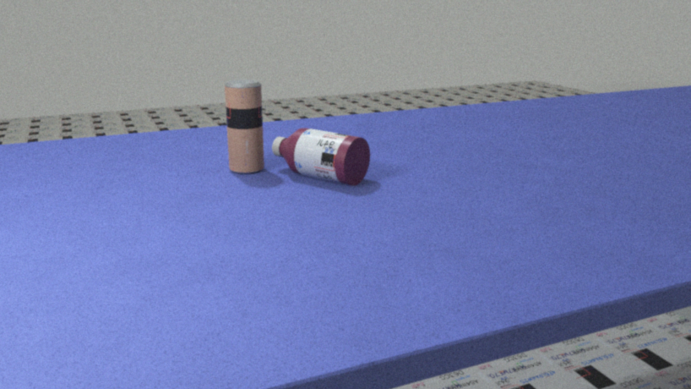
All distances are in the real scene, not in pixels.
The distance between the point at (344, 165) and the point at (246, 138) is 15.9cm.
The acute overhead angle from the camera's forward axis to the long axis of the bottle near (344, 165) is 56 degrees.
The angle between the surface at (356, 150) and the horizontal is 90 degrees.
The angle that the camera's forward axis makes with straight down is 71 degrees.
